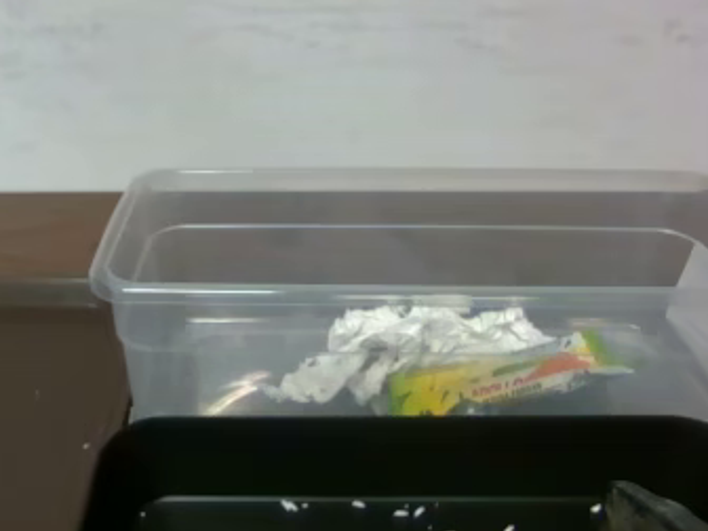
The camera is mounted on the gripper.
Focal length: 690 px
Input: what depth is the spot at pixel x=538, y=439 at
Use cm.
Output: 30.8 cm from the camera.
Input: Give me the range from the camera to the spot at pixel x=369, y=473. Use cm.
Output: It's roughly 30.4 cm from the lens.
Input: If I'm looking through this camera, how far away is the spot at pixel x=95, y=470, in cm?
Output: Roughly 25.7 cm from the viewpoint.
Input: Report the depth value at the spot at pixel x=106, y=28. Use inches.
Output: I'd estimate 20.9 in.
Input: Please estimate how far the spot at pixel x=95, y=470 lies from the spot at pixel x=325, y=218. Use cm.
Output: About 19.4 cm.
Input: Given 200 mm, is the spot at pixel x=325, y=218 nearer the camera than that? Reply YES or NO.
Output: NO
